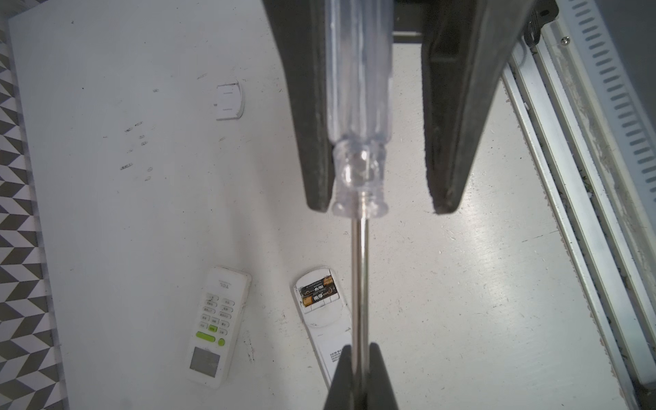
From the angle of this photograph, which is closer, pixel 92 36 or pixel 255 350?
pixel 255 350

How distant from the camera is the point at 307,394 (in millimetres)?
284

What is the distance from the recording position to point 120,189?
389 millimetres

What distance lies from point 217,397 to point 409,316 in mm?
279

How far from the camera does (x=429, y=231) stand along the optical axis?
27.8cm

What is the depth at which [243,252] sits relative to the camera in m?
0.331

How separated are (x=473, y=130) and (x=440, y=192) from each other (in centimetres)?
1.8

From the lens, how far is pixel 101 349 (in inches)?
14.26

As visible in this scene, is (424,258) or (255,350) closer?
(424,258)

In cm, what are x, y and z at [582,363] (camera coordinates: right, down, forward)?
(29.1, 16.8, 22.2)

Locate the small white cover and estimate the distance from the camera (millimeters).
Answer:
(229,101), 363 millimeters

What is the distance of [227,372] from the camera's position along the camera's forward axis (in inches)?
12.15

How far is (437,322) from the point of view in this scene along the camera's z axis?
0.262 m

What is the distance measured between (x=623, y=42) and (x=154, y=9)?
648 mm

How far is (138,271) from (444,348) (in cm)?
43.5

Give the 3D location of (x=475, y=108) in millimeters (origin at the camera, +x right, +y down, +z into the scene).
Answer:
(38, -23, 57)

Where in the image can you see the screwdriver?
[360,170]

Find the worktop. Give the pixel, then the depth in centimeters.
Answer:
(463, 285), 26.2 centimeters

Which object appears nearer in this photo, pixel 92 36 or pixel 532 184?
pixel 532 184

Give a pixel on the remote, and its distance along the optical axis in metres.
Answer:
(322, 321), 0.286 metres

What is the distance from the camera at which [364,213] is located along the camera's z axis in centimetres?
6.6
